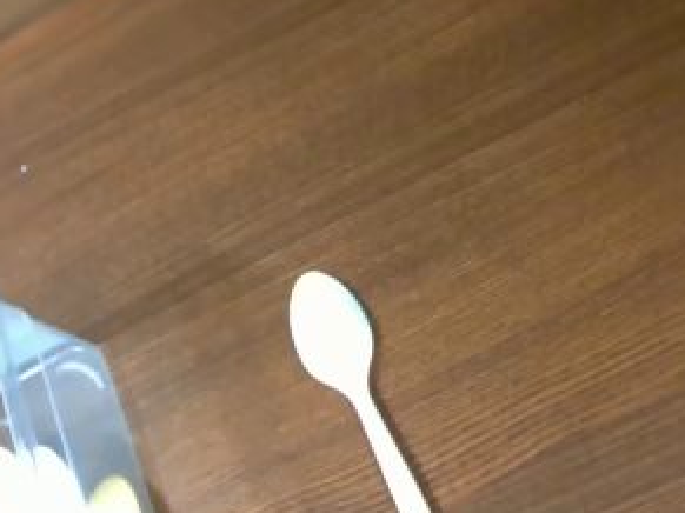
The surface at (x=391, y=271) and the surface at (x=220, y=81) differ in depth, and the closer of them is the surface at (x=391, y=271).
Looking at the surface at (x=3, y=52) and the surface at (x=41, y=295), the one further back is the surface at (x=3, y=52).
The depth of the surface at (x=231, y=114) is 17.0 inches.
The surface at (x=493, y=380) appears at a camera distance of 13.7 inches.
